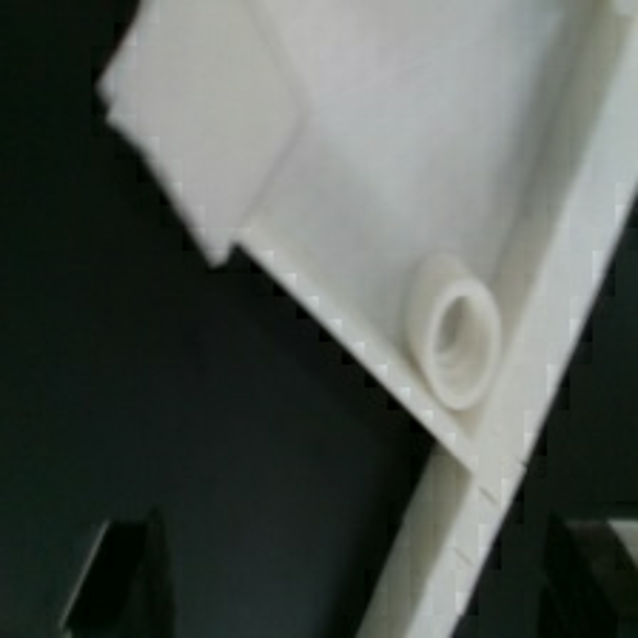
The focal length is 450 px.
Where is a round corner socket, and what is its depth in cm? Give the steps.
Location: (457, 334)
Opposite edges: (405, 333), (499, 333)
Size in the image = 499 − 405 = 94 px
Physical size ≈ 3.8 cm
Depth = focal length × physical size / size in the image = 450 × 3.8 / 94 = 18.2 cm
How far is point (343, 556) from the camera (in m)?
0.22
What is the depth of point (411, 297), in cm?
20.0
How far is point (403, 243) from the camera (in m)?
0.20
